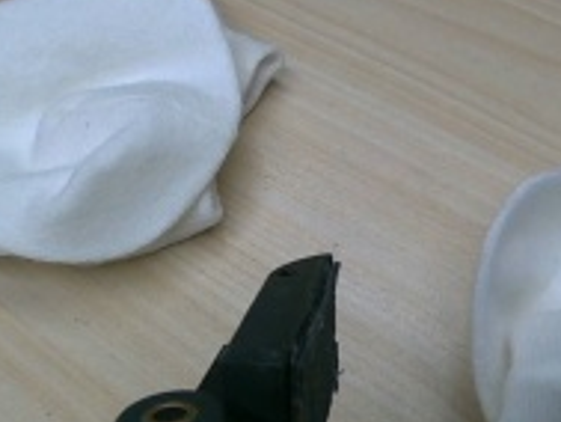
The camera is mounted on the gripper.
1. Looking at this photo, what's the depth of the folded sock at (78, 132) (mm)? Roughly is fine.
166
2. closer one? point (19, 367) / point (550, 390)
point (550, 390)
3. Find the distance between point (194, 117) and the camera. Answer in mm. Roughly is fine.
162
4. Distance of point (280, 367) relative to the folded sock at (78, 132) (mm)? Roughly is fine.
112
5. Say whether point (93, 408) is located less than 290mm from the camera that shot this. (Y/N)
Y.
